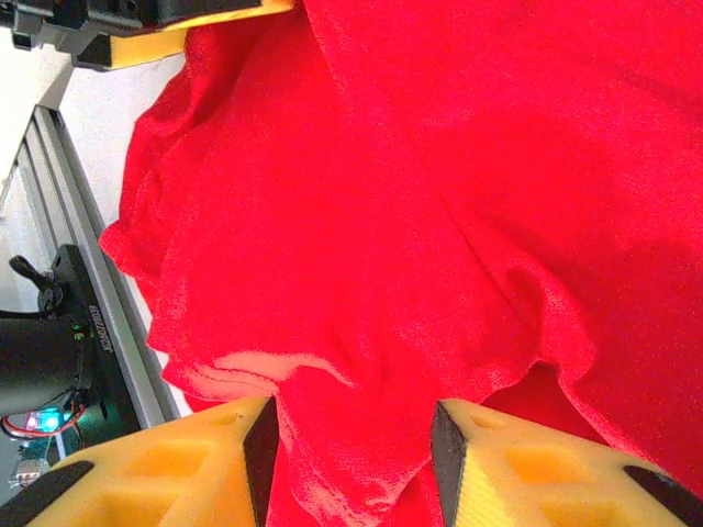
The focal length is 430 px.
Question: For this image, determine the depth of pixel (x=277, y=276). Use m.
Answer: approx. 0.184 m

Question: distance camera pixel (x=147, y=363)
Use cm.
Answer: approx. 26.9 cm

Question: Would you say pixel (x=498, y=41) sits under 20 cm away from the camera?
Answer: yes

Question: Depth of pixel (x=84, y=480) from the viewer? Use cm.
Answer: approx. 5.9 cm

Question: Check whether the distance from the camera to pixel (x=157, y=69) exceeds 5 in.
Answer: yes

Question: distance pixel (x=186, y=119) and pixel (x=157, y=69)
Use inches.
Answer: approx. 3.5 in

